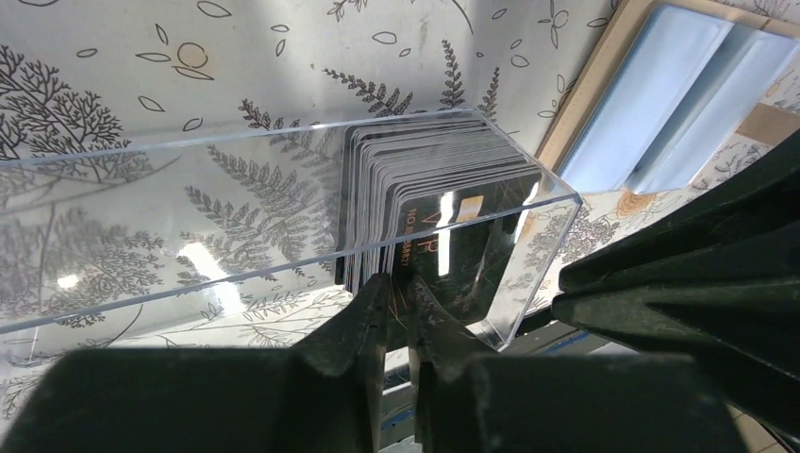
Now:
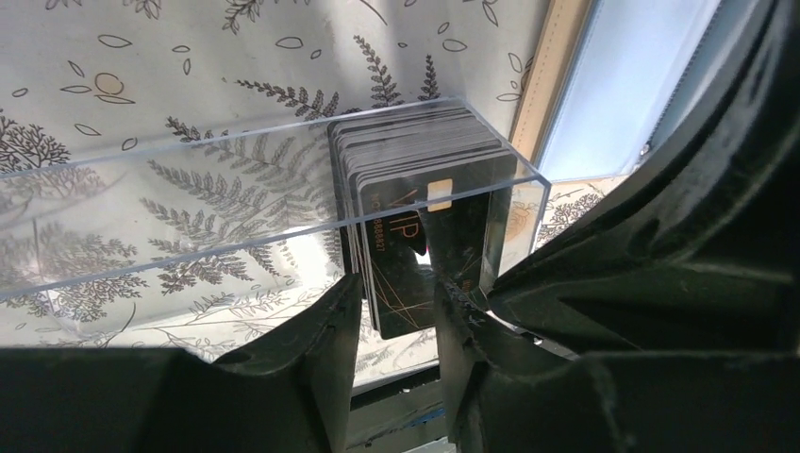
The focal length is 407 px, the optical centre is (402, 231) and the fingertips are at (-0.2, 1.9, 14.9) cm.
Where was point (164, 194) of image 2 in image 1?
[213, 183]
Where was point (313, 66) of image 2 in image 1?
[399, 64]
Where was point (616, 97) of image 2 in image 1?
[629, 124]
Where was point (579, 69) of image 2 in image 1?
[612, 95]
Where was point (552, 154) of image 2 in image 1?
[572, 169]
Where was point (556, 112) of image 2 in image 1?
[584, 132]
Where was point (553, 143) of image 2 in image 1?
[574, 159]
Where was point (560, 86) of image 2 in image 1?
[593, 109]
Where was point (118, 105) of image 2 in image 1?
[194, 80]
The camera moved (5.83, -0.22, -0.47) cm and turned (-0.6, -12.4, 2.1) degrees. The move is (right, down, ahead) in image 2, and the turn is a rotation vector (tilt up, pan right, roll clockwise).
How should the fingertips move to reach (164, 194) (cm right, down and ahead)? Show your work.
In image 1: (213, 183)
Lens distortion: small
Without the rotation = (213, 183) rotated by (0.6, 12.4, -2.1) degrees = (310, 187)
Shift in x = 310 - 164 = 146 px
Pixels from centre = 310 - 402 = -92 px
Depth = (focal length · move right - pixels from centre · move ahead) / shift = (407 · 5.83 - (-92) · (-0.47)) / 146 = (2372.81 - 43.24) / 146 = 2329.57 / 146 = 16.0 cm
Right of the camera = (x - centre x) · depth / focal length = (164 - 402) · 16.0 / 407 = -9.4 cm
Down from the camera = (y - centre y) · depth / focal length = (194 - 231) · 16.0 / 407 = -1.5 cm
Offset = (right, down, depth) - fingertips = (-9.4, -1.5, 16.0) - (-0.2, 1.9, 14.9) = (-9.2, -3.4, 1.1) cm
Between the fingers? no
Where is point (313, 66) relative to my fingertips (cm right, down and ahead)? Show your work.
In image 1: (399, 64)
Lens distortion: small
Without the rotation = (399, 64) rotated by (0.6, 12.4, -2.1) degrees = (482, 54)
Shift in x = 482 - 313 = 169 px
Pixels from centre = 482 - 402 = 80 px
Depth = (focal length · move right - pixels from centre · move ahead) / shift = (407 · 5.83 - 80 · (-0.47)) / 169 = (2372.81 - (-37.6)) / 169 = 2410.41 / 169 = 14.3 cm
Right of the camera = (x - centre x) · depth / focal length = (313 - 402) · 14.3 / 407 = -3.1 cm
Down from the camera = (y - centre y) · depth / focal length = (66 - 231) · 14.3 / 407 = -5.8 cm
Offset = (right, down, depth) - fingertips = (-3.1, -5.8, 14.3) - (-0.2, 1.9, 14.9) = (-2.9, -7.7, -0.6) cm
Between the fingers? no
